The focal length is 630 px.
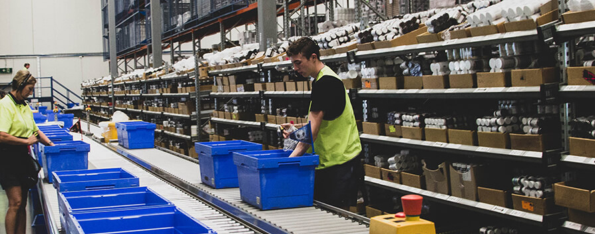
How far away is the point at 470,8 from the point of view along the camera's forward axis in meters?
5.21

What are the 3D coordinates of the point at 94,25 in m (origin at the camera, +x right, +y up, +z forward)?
(-9.55, 4.31, 29.62)

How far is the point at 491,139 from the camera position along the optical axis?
470 centimetres

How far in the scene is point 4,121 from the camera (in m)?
4.79

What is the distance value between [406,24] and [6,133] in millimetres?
3416

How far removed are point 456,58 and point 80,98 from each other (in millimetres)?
27036

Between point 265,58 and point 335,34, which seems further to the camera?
point 265,58

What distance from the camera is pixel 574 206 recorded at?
4.01 m

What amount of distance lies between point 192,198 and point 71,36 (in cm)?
2733

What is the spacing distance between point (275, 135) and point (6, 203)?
3805 millimetres

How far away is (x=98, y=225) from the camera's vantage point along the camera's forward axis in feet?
8.37

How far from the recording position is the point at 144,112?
1525cm

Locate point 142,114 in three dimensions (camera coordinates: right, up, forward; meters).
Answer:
(-4.01, 0.06, 16.32)

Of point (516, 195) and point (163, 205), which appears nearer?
point (163, 205)

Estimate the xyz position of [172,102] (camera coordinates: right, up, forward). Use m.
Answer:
(-2.67, 0.31, 13.44)

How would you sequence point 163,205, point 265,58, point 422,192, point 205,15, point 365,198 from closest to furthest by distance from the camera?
1. point 163,205
2. point 422,192
3. point 365,198
4. point 265,58
5. point 205,15

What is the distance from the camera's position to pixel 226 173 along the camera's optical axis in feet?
14.9

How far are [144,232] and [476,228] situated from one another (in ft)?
13.9

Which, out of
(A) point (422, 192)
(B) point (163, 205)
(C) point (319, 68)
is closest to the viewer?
(B) point (163, 205)

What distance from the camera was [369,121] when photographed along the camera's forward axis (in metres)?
6.49

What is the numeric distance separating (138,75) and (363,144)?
10899 millimetres

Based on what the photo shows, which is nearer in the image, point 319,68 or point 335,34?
point 319,68

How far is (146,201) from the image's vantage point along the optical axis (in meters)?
3.27
